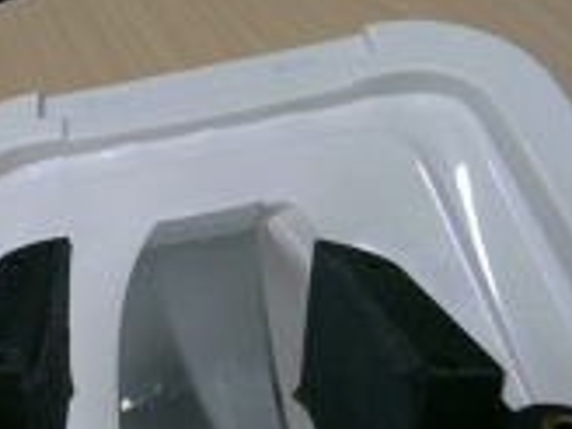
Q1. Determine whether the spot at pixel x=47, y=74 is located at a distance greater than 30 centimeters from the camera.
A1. yes

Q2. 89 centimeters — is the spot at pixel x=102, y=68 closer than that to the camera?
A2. yes

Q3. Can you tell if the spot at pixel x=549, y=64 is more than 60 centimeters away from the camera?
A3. no

